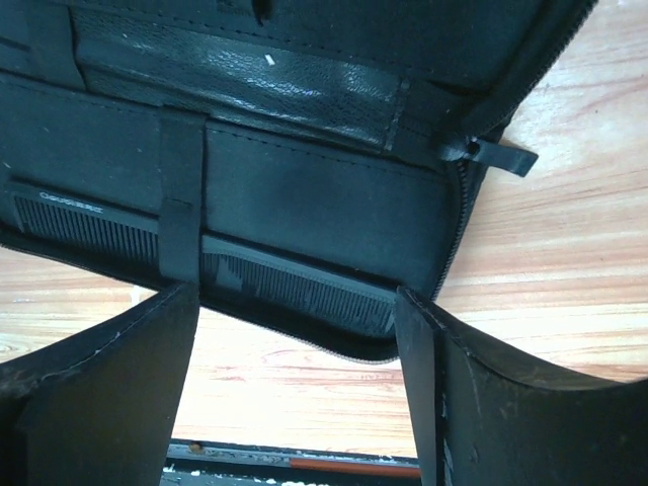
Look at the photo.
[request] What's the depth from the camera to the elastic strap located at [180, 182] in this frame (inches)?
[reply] 6.6 inches
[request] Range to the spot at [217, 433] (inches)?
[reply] 10.7 inches
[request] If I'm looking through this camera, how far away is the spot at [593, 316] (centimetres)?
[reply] 17.3 centimetres
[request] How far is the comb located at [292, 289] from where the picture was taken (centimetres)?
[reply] 18.5 centimetres
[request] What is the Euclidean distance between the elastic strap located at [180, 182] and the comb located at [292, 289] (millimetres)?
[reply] 63 millimetres
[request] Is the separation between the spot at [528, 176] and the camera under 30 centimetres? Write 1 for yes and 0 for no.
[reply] 1
